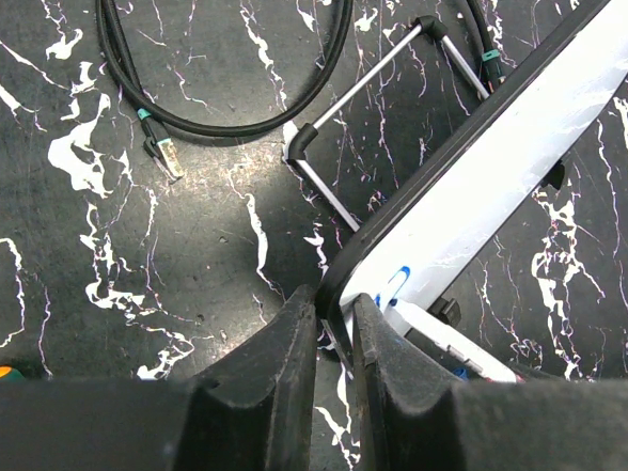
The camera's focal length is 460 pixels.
Need depth of the point at x=458, y=35 from the camera. (Unit: inches) -> 13.6 inches
Need the closer of the point at x=395, y=185 and the point at x=68, y=300 to the camera. -> the point at x=68, y=300
Does the point at x=98, y=73 or the point at x=300, y=312 sit farther from the camera? -> the point at x=98, y=73
Depth of the point at x=289, y=440 from the viewer? (Unit: inches) -> 2.8 inches
Distance of the point at x=458, y=35 relative to the point at x=195, y=213? (Unit: inches) -> 9.3 inches
Less than 6 inches between the lens and the point at x=195, y=213? (Y/N) -> N
How far does the point at x=289, y=440 sit from the point at x=395, y=185? (Unit: inches) -> 10.8 inches
